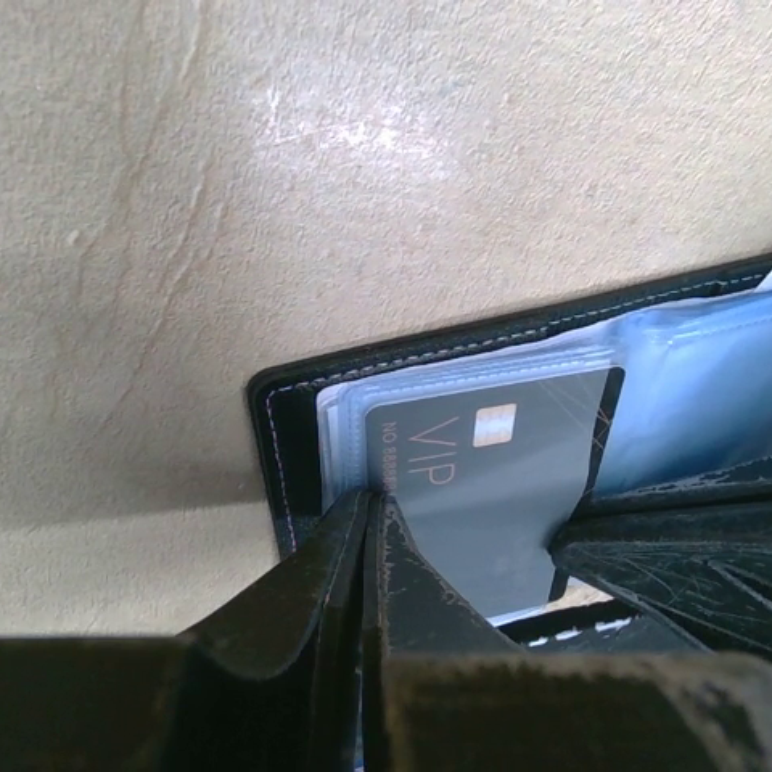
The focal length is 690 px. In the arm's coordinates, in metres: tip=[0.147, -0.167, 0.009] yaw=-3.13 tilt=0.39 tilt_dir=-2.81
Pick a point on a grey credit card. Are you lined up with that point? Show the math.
Grey credit card: at (481, 457)
Where the gripper would land: (357, 483)
Offset right in the image ≈ 0.025 m
Offset up in the image ≈ 0.007 m
Image right, in the arm's axes = (cos(yaw), sin(yaw)) = (cos(-3.13), sin(-3.13)) = (-1.000, -0.012)
Image up, in the arm's axes = (-sin(yaw), cos(yaw)) = (0.012, -1.000)
Move = offset right * image right + offset up * image up = 0.025 * (-1.000, -0.012) + 0.007 * (0.012, -1.000) = (-0.025, -0.007) m
Goal = tip + move = (0.147, -0.167) + (-0.025, -0.007) = (0.122, -0.174) m
Length of the move = sqrt((-0.025)^2 + (-0.007)^2) = 0.026 m
Lined up (within 0.02 m)? 0.026 >= 0.02, so no
